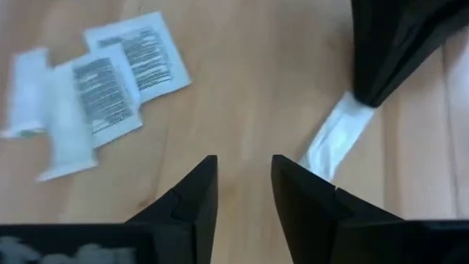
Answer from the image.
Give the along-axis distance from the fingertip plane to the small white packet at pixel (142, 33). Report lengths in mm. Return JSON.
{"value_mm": 82}
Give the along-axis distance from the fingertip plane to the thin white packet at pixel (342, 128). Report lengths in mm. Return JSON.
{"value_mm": 55}
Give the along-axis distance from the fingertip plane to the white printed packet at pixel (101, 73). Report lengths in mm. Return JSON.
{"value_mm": 63}
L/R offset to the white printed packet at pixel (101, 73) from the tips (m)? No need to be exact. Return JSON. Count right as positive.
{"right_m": -0.09}
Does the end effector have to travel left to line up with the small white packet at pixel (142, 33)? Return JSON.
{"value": true}
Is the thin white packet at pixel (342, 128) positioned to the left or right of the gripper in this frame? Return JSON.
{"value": "right"}
